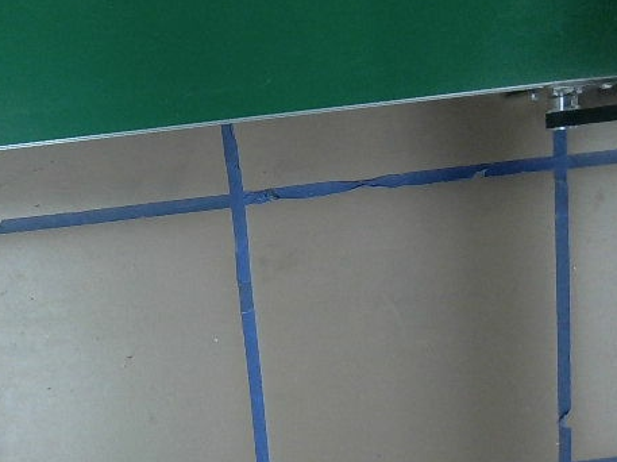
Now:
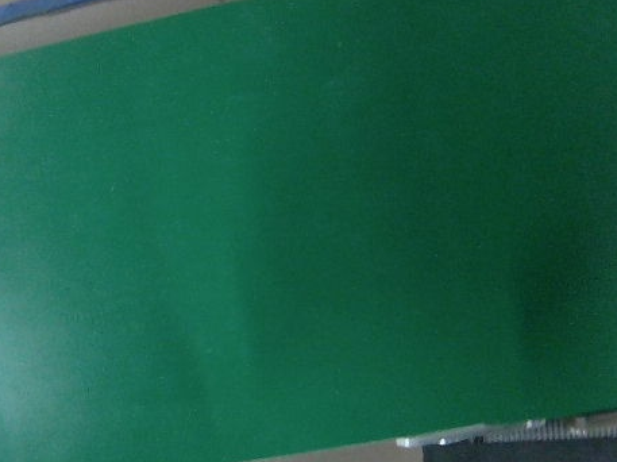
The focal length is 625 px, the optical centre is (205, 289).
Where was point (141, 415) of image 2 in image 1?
[421, 55]
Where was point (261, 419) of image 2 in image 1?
[488, 61]
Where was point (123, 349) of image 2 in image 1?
[415, 15]
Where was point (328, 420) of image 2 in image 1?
[524, 64]
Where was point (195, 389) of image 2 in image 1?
[453, 42]
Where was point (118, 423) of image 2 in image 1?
[407, 60]
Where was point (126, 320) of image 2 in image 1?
out of view
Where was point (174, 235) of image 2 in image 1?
out of view
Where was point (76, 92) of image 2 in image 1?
out of view
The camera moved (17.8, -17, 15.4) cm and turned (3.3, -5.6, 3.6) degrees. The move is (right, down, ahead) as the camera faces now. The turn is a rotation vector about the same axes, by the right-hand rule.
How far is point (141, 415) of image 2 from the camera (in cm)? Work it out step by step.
Match in image 1: (421, 55)
Lens distortion: small
Without the rotation = (421, 55) rotated by (-3.3, 5.6, -3.6) degrees = (472, 72)
Shift in y = 72 − 415 = -343 px
Pixels from centre = 72 − 289 = -217 px
Depth = (focal length × move down − pixels from centre × move ahead) / shift = (625 × (-17) − (-217) × 15.4) / (-343) = (-10625 − (-3341.8)) / (-343) = -7283.2 / (-343) = 21.2 cm
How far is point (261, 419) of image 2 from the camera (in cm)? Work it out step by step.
Match in image 1: (488, 61)
Lens distortion: small
Without the rotation = (488, 61) rotated by (-3.3, 5.6, -3.6) degrees = (544, 71)
Shift in y = 71 − 419 = -348 px
Pixels from centre = 71 − 289 = -218 px
Depth = (focal length × move down − pixels from centre × move ahead) / shift = (625 × (-17) − (-218) × 15.4) / (-348) = (-10625 − (-3357.2)) / (-348) = -7267.8 / (-348) = 20.9 cm
